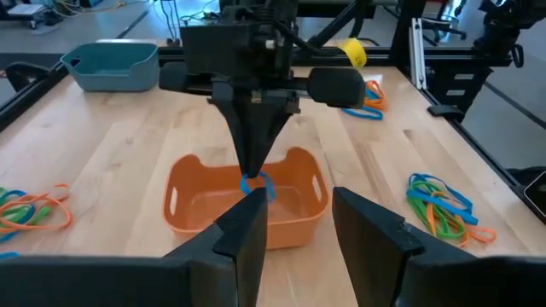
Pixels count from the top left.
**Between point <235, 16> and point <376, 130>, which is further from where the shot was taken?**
point <376, 130>

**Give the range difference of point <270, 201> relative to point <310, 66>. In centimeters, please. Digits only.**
-30.4

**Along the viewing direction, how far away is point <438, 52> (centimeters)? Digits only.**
65.3

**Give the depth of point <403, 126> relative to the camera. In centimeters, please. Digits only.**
45.5

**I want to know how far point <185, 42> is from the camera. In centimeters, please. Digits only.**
18.5

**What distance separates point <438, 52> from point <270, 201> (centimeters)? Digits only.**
59.8

